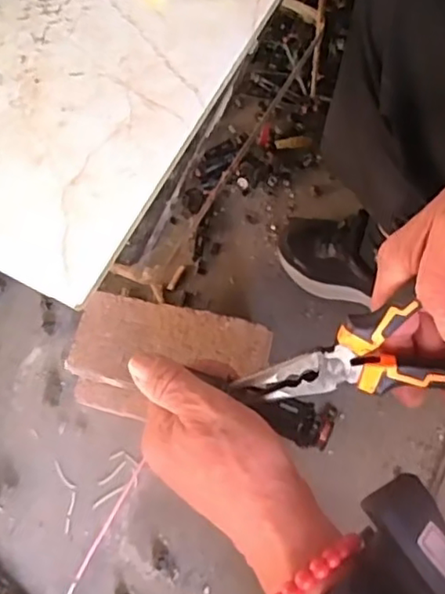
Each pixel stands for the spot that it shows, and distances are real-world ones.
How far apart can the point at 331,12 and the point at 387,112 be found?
1.858ft

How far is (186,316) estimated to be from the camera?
724mm

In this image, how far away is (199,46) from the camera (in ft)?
1.39

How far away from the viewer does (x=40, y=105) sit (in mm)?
417

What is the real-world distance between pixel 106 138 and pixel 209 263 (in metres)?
0.45

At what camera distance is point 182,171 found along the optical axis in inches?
16.12

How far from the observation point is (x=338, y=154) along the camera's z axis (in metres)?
0.60

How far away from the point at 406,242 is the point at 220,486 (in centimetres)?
14.8

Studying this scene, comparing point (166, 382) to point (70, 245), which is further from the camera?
point (70, 245)

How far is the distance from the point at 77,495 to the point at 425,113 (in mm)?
595

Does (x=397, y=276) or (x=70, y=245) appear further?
(x=70, y=245)

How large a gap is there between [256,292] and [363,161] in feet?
1.00

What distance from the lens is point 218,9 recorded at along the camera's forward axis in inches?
17.12

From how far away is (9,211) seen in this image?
15.23 inches

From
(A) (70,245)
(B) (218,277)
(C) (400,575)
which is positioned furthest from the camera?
(B) (218,277)

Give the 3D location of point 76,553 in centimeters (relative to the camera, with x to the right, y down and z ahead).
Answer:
(-16.5, 28.6, 74.3)

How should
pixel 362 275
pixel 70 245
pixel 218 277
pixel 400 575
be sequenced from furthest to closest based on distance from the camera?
pixel 218 277
pixel 362 275
pixel 70 245
pixel 400 575

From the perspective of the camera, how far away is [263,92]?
2.936ft

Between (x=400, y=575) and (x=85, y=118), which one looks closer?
(x=400, y=575)

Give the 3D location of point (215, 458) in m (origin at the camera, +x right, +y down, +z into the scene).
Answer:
(-0.003, 0.075, 0.305)

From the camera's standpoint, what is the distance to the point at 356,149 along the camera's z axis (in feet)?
1.79

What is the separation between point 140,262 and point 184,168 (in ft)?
0.24

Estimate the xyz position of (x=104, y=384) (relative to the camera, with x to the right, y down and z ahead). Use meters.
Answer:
(-0.138, 0.099, 0.745)
